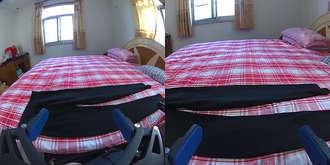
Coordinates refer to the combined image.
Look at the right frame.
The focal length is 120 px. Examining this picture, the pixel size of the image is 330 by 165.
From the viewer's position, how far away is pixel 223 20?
6.723ft

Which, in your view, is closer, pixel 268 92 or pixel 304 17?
pixel 268 92

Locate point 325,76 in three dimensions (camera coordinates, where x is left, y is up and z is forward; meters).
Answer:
(-0.433, 0.041, 0.563)

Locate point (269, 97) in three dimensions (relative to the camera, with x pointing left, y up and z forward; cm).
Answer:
(-7.5, -5.1, 39.0)

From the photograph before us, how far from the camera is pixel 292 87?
449 millimetres

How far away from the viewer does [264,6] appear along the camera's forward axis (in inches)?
74.47

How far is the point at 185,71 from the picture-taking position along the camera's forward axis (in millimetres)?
652

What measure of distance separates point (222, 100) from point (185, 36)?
2.365m

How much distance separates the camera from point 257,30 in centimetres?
211.9

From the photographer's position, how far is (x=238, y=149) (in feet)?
0.797

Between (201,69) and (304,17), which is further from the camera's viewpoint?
(304,17)

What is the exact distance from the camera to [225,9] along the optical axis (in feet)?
6.547

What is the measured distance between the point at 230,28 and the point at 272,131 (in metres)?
2.211

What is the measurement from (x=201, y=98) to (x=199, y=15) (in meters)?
2.340

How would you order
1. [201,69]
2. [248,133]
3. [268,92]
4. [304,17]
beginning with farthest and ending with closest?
[304,17]
[201,69]
[268,92]
[248,133]

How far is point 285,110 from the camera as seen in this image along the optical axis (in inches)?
12.86

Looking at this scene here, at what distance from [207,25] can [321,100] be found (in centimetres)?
233.5

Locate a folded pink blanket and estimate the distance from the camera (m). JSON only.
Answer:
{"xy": [306, 36], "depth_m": 1.062}
